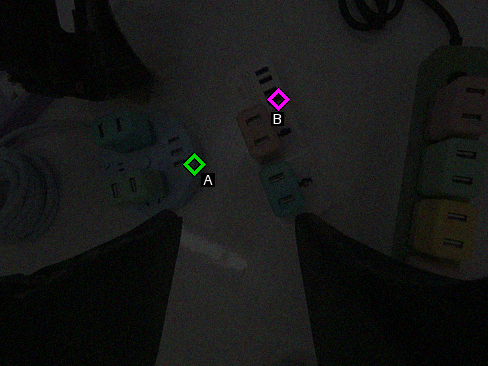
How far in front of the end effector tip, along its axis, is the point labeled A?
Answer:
About 11.9 cm along the axis.
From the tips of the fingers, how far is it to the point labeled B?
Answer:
Around 16.7 cm, I'd say.
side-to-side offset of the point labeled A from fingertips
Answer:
Roughly 4.4 cm to the left for the point labeled A.
